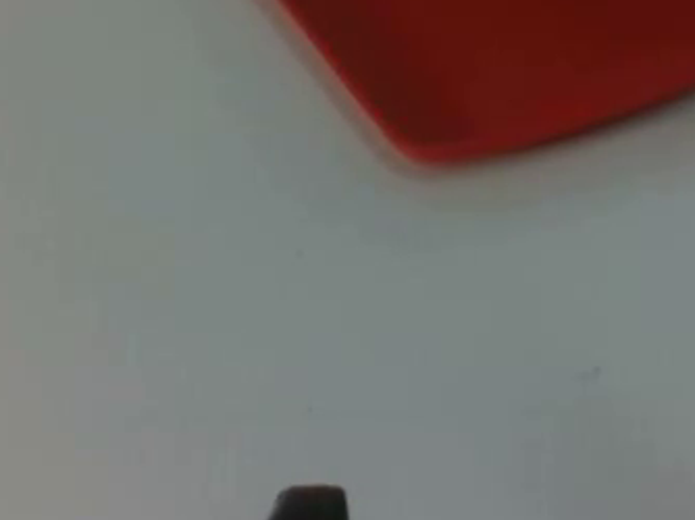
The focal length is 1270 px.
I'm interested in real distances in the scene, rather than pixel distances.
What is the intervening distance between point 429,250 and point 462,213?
23mm

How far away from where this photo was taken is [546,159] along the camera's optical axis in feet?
1.721

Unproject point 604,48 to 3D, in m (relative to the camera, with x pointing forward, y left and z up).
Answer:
(0.558, -0.113, 0.093)

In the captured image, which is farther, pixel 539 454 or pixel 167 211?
pixel 167 211

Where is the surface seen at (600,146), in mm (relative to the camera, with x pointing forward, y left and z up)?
(527, -105, 47)

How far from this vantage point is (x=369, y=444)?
1.467 ft

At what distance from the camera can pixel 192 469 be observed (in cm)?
44.6

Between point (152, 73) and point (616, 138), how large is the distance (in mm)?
206

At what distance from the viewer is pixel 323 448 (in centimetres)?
44.8

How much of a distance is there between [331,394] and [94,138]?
0.167 meters

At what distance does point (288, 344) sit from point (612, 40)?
20.8 centimetres

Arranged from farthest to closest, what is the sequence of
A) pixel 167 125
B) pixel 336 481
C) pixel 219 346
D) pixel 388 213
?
1. pixel 167 125
2. pixel 388 213
3. pixel 219 346
4. pixel 336 481

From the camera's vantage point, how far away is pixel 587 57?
555 millimetres

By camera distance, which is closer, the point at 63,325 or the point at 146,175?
the point at 63,325

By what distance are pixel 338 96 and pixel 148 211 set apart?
0.099 m

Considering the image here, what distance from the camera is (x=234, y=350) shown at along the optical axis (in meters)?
0.475

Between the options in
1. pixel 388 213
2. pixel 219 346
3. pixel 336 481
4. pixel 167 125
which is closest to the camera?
pixel 336 481

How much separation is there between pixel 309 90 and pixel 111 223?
106mm

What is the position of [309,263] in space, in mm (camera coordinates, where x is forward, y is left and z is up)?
(498, 15, -1)

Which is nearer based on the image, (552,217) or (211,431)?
(211,431)

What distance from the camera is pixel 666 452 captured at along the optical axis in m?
0.439

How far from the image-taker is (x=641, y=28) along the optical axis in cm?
56.4

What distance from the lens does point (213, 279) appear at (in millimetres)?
495
